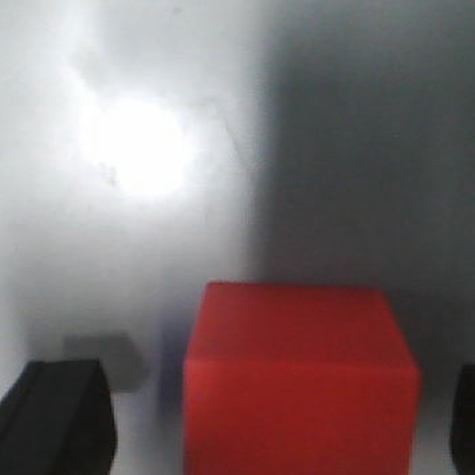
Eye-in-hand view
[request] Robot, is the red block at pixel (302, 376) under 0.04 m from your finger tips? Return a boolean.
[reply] True
